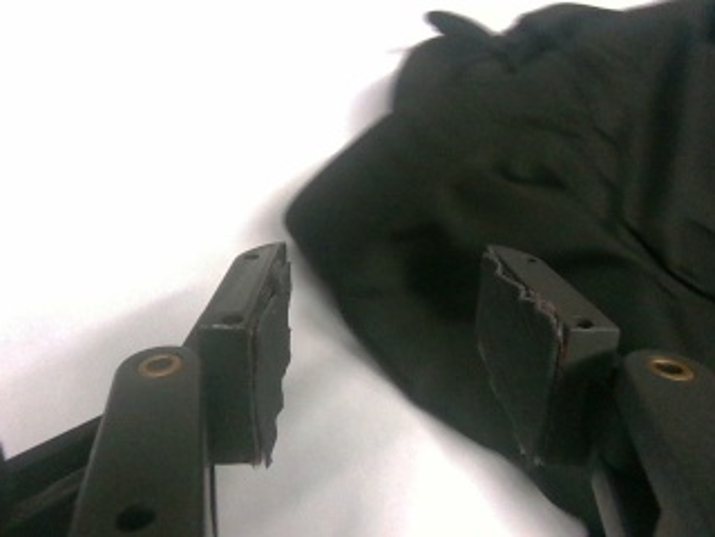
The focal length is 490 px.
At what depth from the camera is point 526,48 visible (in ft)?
0.70

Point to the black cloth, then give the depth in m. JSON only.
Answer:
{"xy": [590, 168], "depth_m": 0.194}

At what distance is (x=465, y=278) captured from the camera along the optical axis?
158 millimetres

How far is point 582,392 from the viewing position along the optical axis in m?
0.08

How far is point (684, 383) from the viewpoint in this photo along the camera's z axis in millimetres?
67

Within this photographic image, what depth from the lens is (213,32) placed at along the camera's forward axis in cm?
18.5

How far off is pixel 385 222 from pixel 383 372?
1.97 inches

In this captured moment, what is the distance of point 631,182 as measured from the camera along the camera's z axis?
0.20 metres

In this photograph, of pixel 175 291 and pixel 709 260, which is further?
pixel 709 260

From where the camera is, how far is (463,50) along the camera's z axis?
0.678 ft

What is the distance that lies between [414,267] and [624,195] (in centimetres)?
9.6

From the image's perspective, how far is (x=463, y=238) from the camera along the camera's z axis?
0.16 metres

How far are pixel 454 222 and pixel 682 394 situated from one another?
4.20 inches

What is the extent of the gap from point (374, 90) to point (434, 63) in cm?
2.9

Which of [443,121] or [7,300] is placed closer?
[7,300]

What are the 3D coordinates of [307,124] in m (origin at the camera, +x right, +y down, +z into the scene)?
(-0.019, -0.053, 0.179)

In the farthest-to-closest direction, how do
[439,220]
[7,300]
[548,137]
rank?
[548,137] → [439,220] → [7,300]

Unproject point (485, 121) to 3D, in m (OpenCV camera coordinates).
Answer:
(0.049, -0.056, 0.188)
